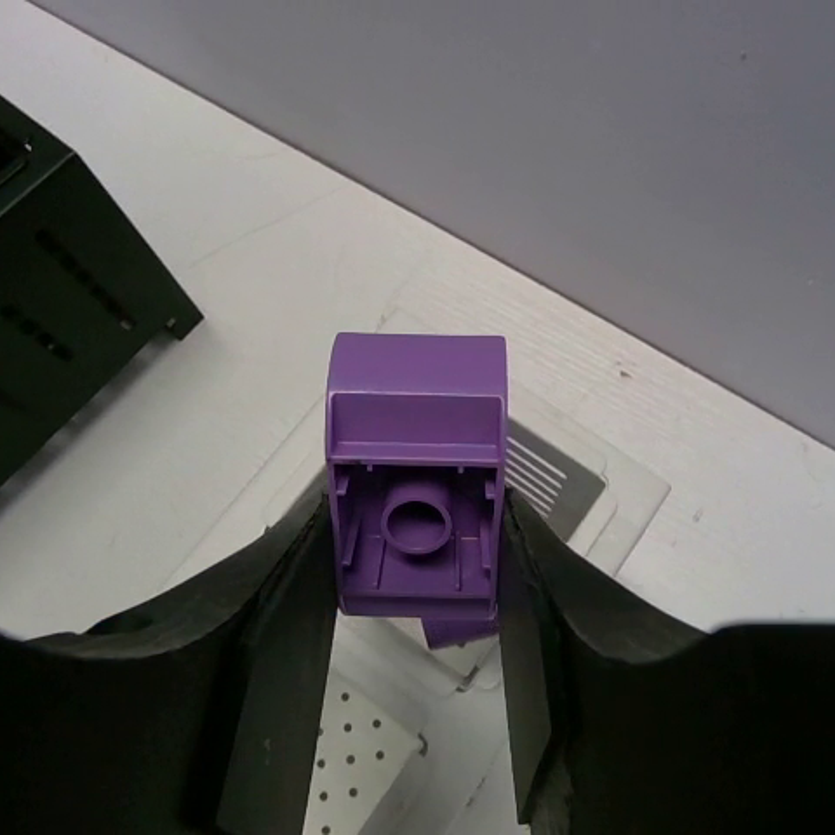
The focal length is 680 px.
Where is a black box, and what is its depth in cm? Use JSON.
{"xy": [28, 291], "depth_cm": 27.9}
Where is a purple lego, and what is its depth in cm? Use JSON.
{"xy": [416, 404], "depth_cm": 12.2}
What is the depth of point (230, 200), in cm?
41.1
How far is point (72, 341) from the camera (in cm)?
31.3
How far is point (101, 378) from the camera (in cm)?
34.5
